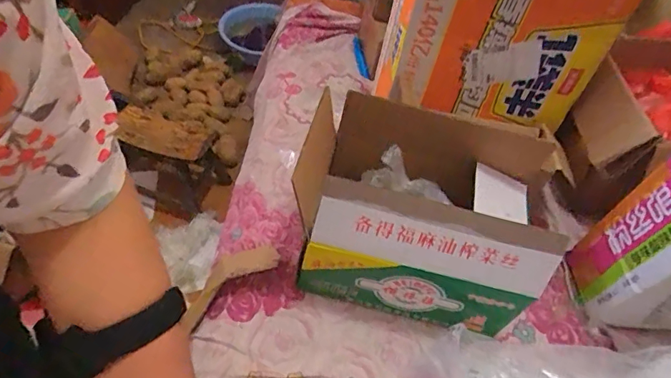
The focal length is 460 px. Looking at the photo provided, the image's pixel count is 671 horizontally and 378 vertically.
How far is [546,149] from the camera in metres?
0.71

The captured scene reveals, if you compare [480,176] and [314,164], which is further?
[480,176]

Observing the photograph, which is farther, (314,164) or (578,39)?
(578,39)

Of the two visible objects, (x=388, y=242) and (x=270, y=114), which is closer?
(x=388, y=242)

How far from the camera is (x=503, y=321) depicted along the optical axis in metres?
0.70

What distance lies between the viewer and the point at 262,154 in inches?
36.06

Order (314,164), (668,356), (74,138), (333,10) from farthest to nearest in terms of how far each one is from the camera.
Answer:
(333,10)
(668,356)
(314,164)
(74,138)

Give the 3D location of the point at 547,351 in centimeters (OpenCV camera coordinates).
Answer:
(32.0, 24.5, 70.0)

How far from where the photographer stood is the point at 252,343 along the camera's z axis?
27.60 inches

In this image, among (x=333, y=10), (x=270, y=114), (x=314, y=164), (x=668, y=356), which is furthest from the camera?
(x=333, y=10)

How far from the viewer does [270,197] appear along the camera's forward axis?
875 millimetres

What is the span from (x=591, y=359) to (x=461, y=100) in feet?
1.57

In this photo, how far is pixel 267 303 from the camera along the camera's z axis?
73.1cm

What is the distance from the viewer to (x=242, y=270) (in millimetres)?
733

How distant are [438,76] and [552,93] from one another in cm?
22.1

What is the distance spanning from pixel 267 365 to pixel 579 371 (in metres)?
0.46

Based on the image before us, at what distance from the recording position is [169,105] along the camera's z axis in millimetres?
1675

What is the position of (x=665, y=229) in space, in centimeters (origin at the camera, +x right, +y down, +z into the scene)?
(46.1, 5.6, 64.8)

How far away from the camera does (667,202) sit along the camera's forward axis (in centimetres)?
63.4

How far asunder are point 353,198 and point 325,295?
21.9 centimetres

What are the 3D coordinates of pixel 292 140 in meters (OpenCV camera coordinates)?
(-0.085, -0.095, 0.915)

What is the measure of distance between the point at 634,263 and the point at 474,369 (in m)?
0.29

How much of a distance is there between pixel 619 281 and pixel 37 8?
0.81 m
